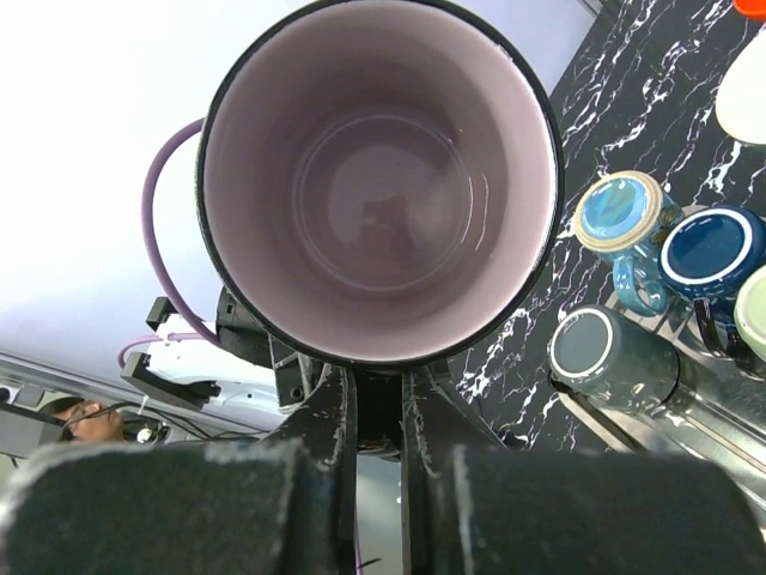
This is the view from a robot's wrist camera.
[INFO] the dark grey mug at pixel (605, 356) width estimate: 3 inches
